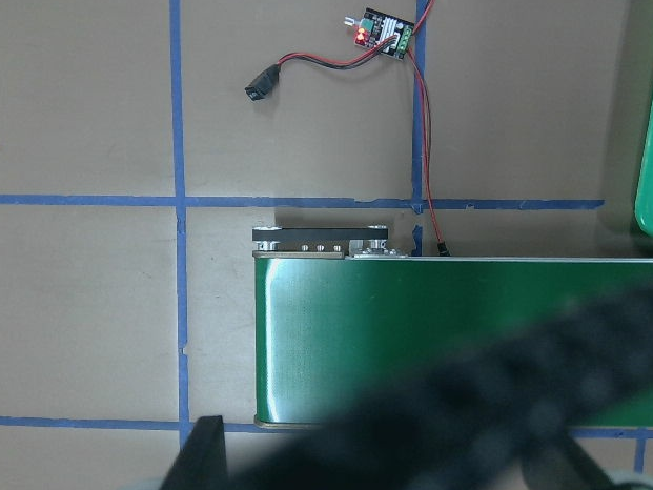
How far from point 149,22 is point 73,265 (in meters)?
0.257

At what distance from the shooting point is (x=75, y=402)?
0.520m

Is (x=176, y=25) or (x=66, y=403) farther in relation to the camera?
(x=66, y=403)

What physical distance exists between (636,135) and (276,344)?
1.317 feet

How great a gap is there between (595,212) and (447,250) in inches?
5.95

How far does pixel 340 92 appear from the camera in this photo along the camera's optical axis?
18.95 inches

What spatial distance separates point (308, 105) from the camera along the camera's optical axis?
1.587ft

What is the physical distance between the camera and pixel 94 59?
1.601 ft

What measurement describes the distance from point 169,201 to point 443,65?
30.3cm

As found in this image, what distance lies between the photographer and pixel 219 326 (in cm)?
50.6

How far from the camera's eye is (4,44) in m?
0.490

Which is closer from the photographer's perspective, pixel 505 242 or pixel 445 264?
pixel 445 264

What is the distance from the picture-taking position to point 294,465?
0.151 metres

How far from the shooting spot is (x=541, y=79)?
0.473 m

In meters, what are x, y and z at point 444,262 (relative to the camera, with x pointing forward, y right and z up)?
(0.418, 0.101, -0.015)

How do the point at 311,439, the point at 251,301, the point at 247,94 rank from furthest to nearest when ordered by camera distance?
the point at 251,301, the point at 247,94, the point at 311,439

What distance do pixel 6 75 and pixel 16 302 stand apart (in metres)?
0.232

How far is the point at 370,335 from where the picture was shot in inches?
16.71

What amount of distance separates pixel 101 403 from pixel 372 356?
30.3 centimetres

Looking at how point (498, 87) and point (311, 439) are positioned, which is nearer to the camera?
point (311, 439)

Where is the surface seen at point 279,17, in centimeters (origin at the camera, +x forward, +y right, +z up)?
(47.7, -4.6, 22.2)

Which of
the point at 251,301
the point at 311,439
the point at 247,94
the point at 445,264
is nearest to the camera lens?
the point at 311,439

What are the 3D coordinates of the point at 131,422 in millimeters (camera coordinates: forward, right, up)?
(520, -207, -189)
